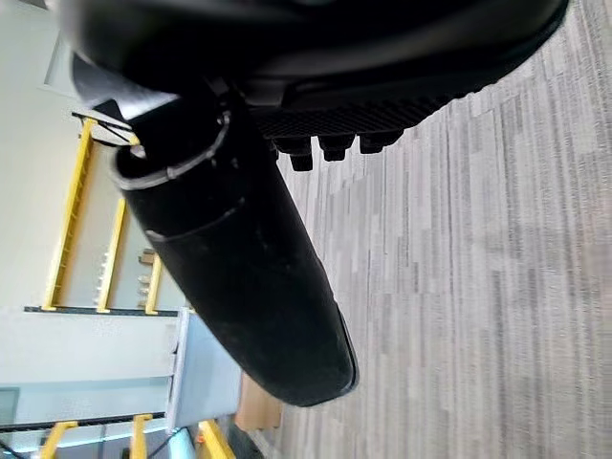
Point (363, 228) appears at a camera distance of one hundred fifteen centimetres.
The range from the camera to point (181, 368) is one hundred twenty-three centimetres.
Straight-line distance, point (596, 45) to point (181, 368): one hundred sixty centimetres.
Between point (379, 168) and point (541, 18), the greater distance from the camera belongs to point (379, 168).
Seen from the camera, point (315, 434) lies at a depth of one hundred twenty-one centimetres.
